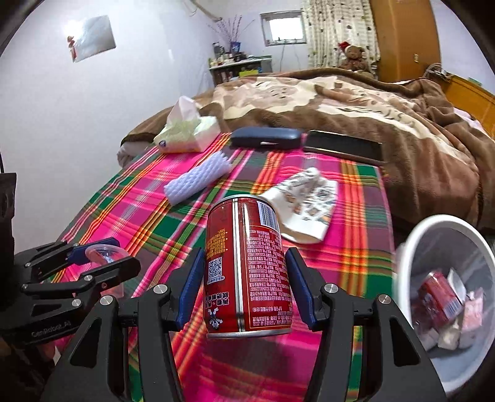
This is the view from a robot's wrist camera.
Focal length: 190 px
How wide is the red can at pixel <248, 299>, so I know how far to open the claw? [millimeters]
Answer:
Around 44 millimeters across.
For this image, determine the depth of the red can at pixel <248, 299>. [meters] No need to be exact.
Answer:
About 0.08 meters from the camera.
